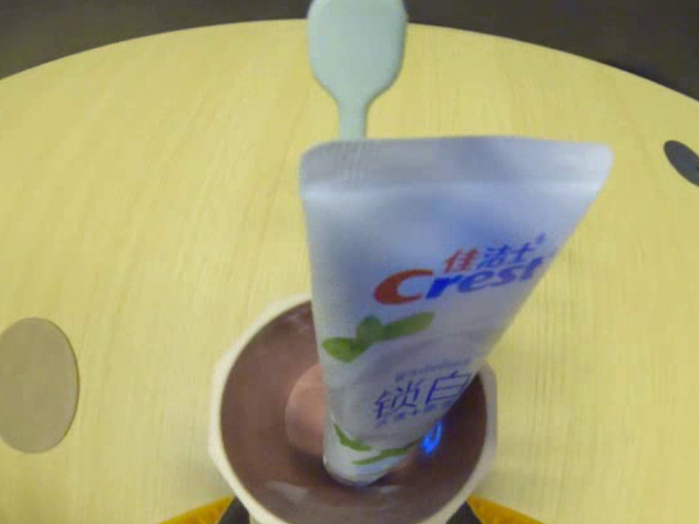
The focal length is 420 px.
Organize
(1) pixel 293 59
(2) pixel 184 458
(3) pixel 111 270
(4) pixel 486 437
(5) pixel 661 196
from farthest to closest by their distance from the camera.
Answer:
1. (1) pixel 293 59
2. (5) pixel 661 196
3. (3) pixel 111 270
4. (2) pixel 184 458
5. (4) pixel 486 437

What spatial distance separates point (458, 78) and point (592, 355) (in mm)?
248

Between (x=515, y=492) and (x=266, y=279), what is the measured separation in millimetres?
183

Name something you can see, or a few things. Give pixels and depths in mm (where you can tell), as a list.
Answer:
- wooden desk [69,211]: 239 mm
- pale green toothbrush [357,45]
- white toothpaste tube [427,275]
- round brown coaster [31,384]: 185 mm
- cream cup [267,454]

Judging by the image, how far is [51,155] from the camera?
0.267 metres

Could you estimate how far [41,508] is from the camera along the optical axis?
0.150 metres

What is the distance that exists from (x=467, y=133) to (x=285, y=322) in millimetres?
216

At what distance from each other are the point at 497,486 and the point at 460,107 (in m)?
0.276

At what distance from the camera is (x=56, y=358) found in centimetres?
19.3

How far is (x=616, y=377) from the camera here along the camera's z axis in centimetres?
18.8

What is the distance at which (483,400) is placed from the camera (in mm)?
99

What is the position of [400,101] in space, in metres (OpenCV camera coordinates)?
(0.036, -0.133, 0.275)

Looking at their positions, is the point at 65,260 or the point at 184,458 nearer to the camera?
the point at 184,458

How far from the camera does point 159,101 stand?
0.284 metres

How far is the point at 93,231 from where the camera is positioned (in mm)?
230

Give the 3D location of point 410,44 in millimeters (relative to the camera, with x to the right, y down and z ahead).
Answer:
(52, -222, 312)

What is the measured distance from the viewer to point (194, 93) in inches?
11.20

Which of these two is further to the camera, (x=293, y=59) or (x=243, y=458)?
(x=293, y=59)
